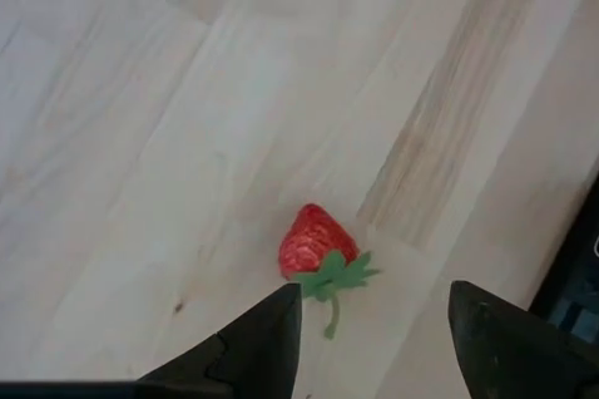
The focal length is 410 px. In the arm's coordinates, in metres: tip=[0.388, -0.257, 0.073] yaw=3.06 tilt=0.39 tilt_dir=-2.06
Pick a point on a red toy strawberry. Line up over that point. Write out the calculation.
Red toy strawberry: at (321, 262)
Spot straight below the gripper: (340, 284)
Offset right in the picture ≈ -0.008 m
Offset up in the picture ≈ 0.007 m
Picture right, in the arm's axes = (cos(yaw), sin(yaw)) = (cos(3.06), sin(3.06)) = (-0.997, 0.082)
Picture up, in the arm's axes = (-sin(yaw), cos(yaw)) = (-0.082, -0.997)
Move = offset right × picture right + offset up × picture up = -0.008 × (-0.997, 0.082) + 0.007 × (-0.082, -0.997) = (0.007, -0.008) m
New position = tip + move = (0.388, -0.257) + (0.007, -0.008) = (0.395, -0.265) m
Distance to move = √(0.007² + (-0.008)²) = 0.011 m
Lined up before moving (within 0.02 m)? 0.011 < 0.02, so yes
